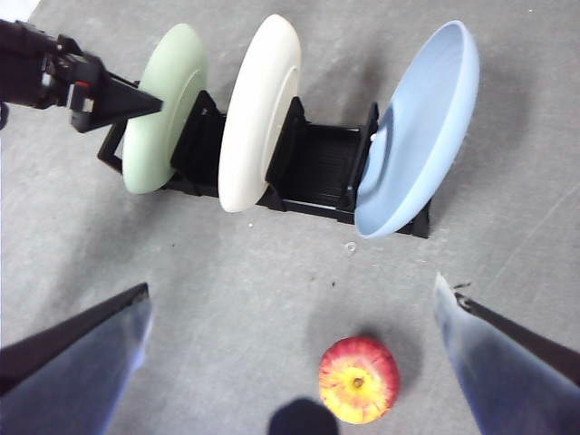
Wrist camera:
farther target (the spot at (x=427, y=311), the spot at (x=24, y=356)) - the spot at (x=427, y=311)
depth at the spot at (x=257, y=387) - 42 centimetres
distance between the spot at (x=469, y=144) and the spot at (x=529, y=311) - 18 centimetres
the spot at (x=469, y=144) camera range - 45 centimetres
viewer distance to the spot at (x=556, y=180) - 41 centimetres
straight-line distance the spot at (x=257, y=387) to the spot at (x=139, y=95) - 31 centimetres
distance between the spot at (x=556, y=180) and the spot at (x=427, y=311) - 18 centimetres
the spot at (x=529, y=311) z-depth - 37 centimetres
